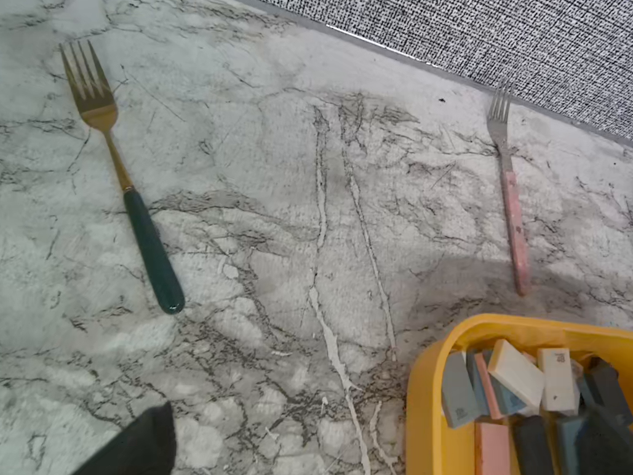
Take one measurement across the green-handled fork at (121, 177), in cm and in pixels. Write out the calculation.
Physical size ~ 20.0 cm
Edge pixels: (74, 42), (169, 313)
Size in pixels = sqrt((169 - 74)**2 + (313 - 42)**2) = 287 px
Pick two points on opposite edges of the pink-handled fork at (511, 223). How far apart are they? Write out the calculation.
Physical size ~ 20.4 cm
Edge pixels: (495, 91), (520, 295)
Size in pixels = sqrt((520 - 495)**2 + (295 - 91)**2) = 206 px
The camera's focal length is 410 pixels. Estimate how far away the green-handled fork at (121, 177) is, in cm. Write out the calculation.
Depth = focal length * physical size / size in pixels = 410 * 20.0 / 287 = 28.6 cm
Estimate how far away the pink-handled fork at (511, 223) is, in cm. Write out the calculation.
Depth = focal length * physical size / size in pixels = 410 * 20.4 / 206 = 40.6 cm
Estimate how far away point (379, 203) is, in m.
0.353
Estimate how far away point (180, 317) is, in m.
0.265
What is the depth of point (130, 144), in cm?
29.3
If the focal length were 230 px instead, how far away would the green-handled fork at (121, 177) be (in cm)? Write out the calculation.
Depth = focal length * physical size / size in pixels = 230 * 20.0 / 287 = 16.0 cm
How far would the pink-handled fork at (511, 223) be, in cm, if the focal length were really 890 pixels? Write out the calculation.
Depth = focal length * physical size / size in pixels = 890 * 20.4 / 206 = 88.1 cm
